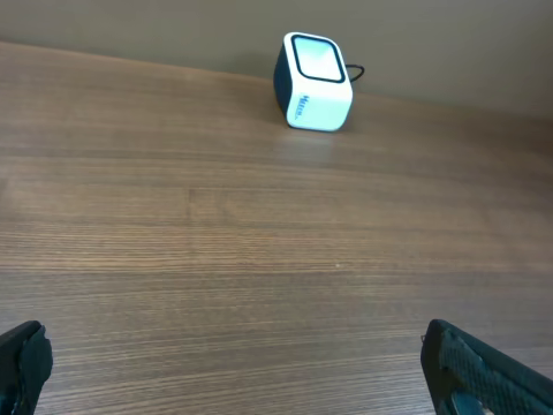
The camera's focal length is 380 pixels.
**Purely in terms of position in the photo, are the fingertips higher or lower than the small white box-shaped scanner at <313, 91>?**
Lower

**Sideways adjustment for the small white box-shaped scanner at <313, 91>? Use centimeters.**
9.7 cm to the right

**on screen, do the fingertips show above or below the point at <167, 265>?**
Below

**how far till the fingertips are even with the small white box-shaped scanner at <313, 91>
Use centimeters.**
About 42.7 cm

